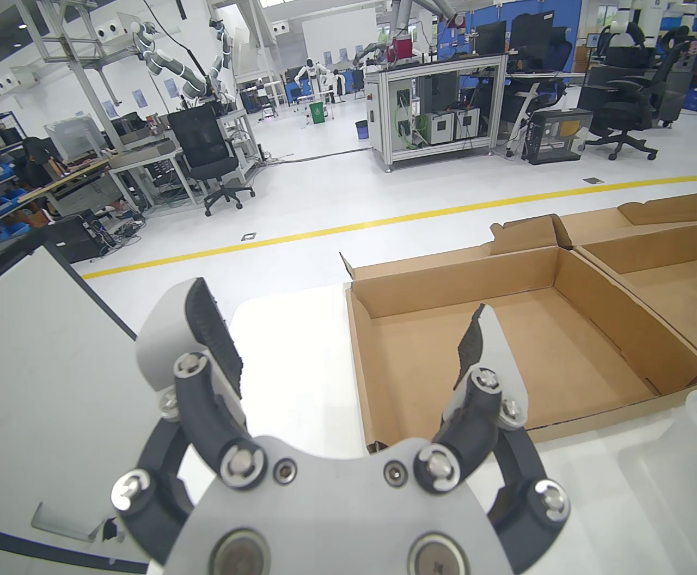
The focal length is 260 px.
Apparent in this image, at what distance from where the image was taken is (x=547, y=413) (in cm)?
25.8

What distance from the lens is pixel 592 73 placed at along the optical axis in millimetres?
2258

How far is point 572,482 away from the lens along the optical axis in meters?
0.211

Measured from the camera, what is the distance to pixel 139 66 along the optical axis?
12.100 ft

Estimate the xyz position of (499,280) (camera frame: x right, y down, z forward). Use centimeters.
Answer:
(24.1, -1.7, 38.6)

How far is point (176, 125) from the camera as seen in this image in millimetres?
2684

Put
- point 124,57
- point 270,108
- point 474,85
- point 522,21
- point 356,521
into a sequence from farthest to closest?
point 270,108
point 124,57
point 474,85
point 522,21
point 356,521

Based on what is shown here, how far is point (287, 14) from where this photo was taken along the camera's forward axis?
5.060 metres

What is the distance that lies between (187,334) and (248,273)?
1.955m

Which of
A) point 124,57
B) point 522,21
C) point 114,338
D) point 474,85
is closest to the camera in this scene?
point 114,338

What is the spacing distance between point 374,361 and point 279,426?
0.142m

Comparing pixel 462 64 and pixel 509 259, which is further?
pixel 462 64

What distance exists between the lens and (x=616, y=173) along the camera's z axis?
7.007 feet

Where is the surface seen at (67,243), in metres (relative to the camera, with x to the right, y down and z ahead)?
(-2.981, -0.520, 2.657)

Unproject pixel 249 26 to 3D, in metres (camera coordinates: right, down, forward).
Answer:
(-1.852, -5.471, 4.995)

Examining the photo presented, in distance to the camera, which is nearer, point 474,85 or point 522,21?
point 522,21

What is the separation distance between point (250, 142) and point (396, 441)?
4.730m

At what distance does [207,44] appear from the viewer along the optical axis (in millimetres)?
3724

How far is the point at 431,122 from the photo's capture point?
106.96 inches

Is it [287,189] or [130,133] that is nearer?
[287,189]

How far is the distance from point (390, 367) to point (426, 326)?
0.088 m

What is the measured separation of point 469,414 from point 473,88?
4.223m

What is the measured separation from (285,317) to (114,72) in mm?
5884
